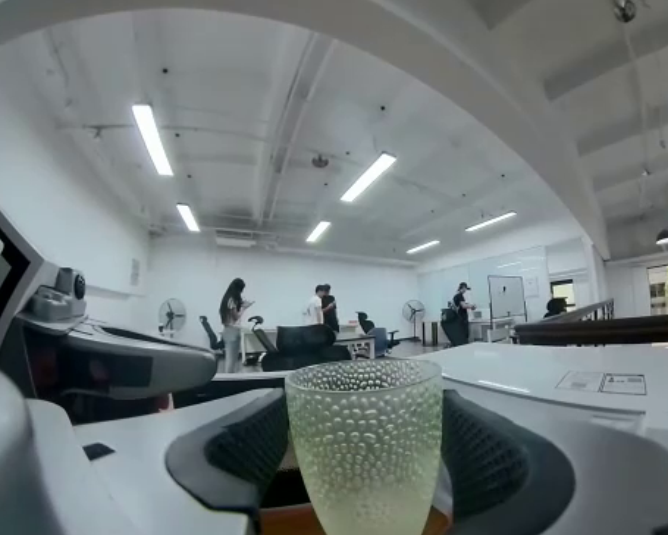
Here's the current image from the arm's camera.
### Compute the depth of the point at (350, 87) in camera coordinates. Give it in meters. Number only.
2.461

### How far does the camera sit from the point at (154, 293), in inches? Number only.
215.0

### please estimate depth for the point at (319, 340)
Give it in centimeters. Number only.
129.3

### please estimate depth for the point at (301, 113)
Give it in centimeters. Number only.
262.4

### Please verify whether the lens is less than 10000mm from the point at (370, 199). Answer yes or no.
yes

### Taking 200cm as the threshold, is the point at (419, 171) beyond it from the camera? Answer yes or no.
yes

